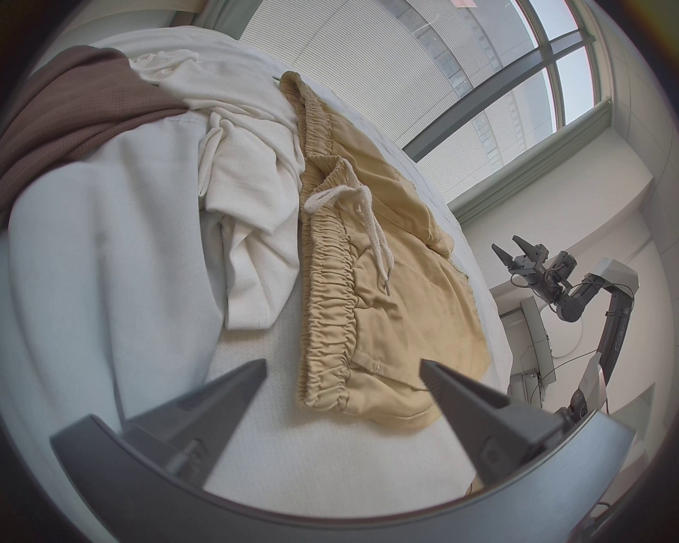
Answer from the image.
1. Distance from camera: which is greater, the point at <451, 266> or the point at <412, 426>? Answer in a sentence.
Of the pair the point at <451, 266> and the point at <412, 426>, the one farther out is the point at <451, 266>.
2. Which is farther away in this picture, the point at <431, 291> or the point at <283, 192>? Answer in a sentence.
From the camera's viewpoint, the farther of the point at <431, 291> and the point at <283, 192> is the point at <431, 291>.
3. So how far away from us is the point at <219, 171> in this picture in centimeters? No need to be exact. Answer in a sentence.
Judging by eye, the point at <219, 171> is 8 cm from the camera.
